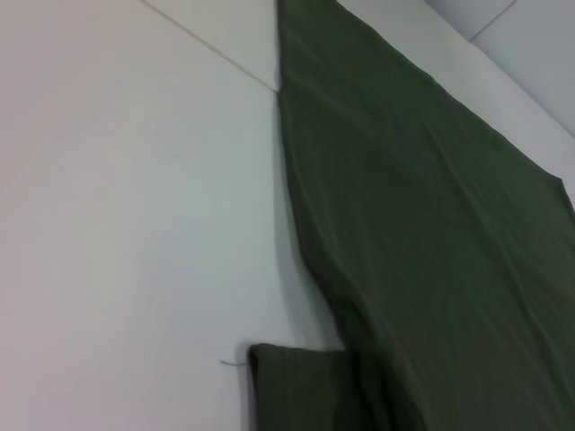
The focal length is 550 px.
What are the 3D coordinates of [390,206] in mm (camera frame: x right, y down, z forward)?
(79, -9, 394)

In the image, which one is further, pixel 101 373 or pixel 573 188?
pixel 573 188

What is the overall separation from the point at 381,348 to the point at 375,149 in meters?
0.217

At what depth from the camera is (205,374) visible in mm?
210

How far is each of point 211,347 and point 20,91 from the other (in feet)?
0.434

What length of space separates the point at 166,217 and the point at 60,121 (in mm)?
60

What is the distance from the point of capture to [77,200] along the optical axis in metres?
0.216

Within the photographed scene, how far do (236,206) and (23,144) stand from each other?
0.342ft

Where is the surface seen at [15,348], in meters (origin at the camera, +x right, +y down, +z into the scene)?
(-0.081, 0.039, 0.168)

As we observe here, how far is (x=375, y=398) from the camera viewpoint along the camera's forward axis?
0.780 feet

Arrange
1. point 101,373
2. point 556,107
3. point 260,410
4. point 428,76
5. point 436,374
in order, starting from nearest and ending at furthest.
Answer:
point 101,373, point 260,410, point 436,374, point 428,76, point 556,107

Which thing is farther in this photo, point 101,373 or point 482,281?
point 482,281

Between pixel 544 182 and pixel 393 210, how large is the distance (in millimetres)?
418

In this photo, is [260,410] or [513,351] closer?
[260,410]

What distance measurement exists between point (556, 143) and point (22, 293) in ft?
3.244

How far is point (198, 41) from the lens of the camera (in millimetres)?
352

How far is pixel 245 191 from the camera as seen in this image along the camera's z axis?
29.3cm

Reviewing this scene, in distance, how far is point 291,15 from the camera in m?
0.472

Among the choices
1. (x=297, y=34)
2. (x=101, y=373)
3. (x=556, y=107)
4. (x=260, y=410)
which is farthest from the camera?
(x=556, y=107)

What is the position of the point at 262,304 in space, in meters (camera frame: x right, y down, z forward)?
(-0.008, 0.040, 0.252)

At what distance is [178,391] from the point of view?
0.650 feet

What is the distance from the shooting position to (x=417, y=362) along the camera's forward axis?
30.3 cm

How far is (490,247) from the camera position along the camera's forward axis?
0.473 meters
